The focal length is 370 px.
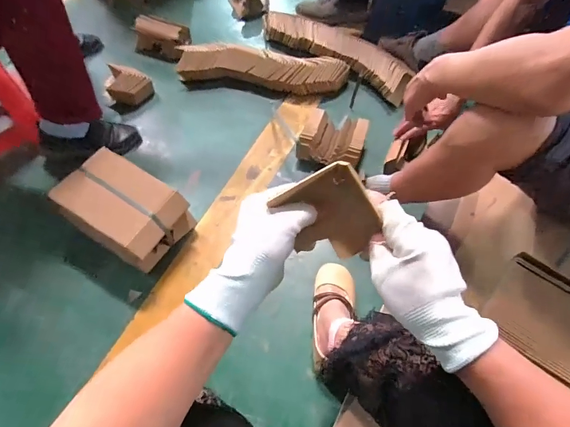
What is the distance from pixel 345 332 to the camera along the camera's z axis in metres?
0.61

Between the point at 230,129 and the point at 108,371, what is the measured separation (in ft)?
3.00

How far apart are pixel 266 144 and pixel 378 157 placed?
13.79 inches

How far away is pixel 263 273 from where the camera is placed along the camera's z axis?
31.9 cm

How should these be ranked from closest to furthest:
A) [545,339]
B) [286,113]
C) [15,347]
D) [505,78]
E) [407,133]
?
[505,78]
[545,339]
[15,347]
[407,133]
[286,113]

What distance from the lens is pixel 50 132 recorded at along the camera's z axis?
957 mm

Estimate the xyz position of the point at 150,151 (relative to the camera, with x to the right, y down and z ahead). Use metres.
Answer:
(-0.380, -0.173, 1.052)

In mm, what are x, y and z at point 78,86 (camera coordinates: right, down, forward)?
(-500, -308, 915)

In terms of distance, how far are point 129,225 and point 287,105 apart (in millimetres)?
634

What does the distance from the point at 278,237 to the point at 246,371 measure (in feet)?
1.69

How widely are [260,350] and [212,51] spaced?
89.0 cm

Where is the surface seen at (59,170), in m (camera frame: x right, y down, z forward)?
(-0.601, -0.115, 0.998)

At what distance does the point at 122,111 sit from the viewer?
3.918ft

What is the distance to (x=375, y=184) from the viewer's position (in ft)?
2.71

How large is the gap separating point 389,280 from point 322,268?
52.8 cm

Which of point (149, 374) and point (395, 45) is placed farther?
point (395, 45)

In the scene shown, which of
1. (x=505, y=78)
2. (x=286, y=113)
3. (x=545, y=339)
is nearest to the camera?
(x=505, y=78)

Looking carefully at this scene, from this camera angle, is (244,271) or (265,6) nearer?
(244,271)

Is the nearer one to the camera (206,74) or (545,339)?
(545,339)

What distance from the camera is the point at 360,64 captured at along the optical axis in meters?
1.18

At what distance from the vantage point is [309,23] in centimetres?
127.2

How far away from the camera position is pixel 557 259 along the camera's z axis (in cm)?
69.7

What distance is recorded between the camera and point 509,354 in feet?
0.98
